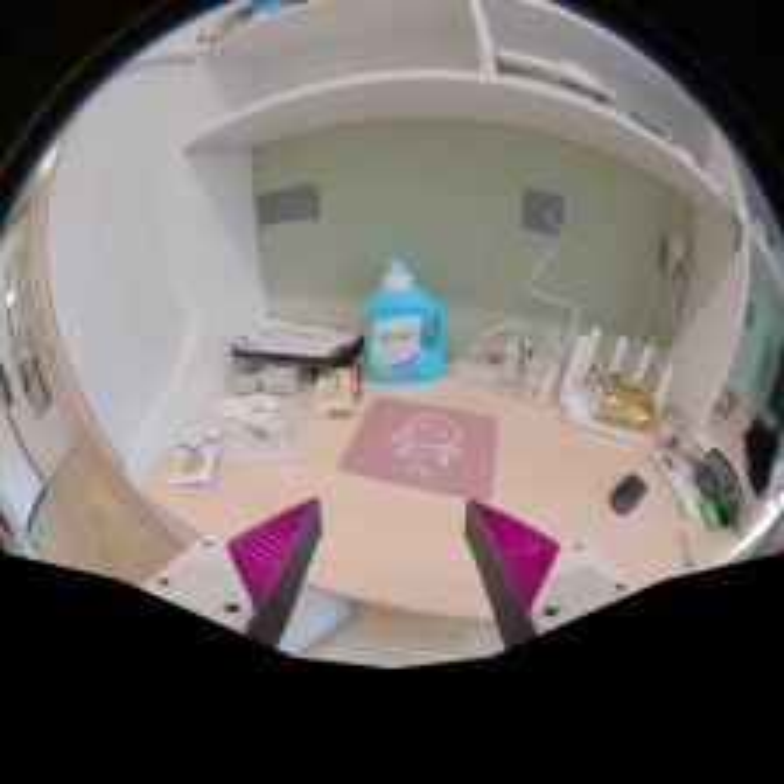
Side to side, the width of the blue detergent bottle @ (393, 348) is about 16.9 cm.
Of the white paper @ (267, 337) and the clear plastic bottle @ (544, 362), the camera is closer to the clear plastic bottle.
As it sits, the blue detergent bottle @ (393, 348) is 25.7 cm tall.
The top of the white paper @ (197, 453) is 2.3 cm above the table.
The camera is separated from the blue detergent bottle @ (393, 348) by 65.0 cm.
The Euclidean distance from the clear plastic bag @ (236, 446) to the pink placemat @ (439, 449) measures 38.4 cm.
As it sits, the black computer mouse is 2.7 cm tall.
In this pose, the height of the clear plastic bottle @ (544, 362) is 17.7 cm.
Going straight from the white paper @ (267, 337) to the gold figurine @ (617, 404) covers 83.6 cm.
